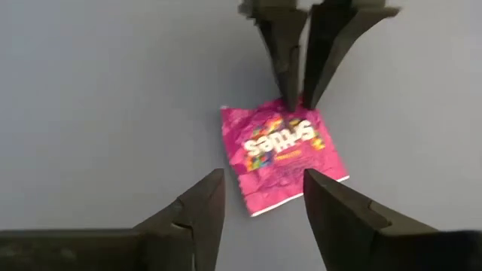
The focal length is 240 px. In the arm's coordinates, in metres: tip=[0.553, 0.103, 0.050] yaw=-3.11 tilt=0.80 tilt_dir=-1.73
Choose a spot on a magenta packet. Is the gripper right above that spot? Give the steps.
Magenta packet: pixel (279, 143)
Spot straight below the gripper: (245, 196)
Gap right in the image ≈ 0.022 m
Gap up in the image ≈ 0.036 m
Image right, in the arm's axes = (cos(yaw), sin(yaw)) = (cos(-3.11), sin(-3.11)) = (-1.000, -0.032)
Image up, in the arm's axes = (-sin(yaw), cos(yaw)) = (0.032, -1.000)
Move = gap right · image right + gap up · image up = 0.022 · (-1.000, -0.032) + 0.036 · (0.032, -1.000) = (-0.021, -0.037) m
Target = tip + move = (0.553, 0.103) + (-0.021, -0.037) = (0.532, 0.066) m
Length of the move = √((-0.021)² + (-0.037)²) = 0.043 m
Lined up (within 0.02 m)? 0.043 ≥ 0.02, so no
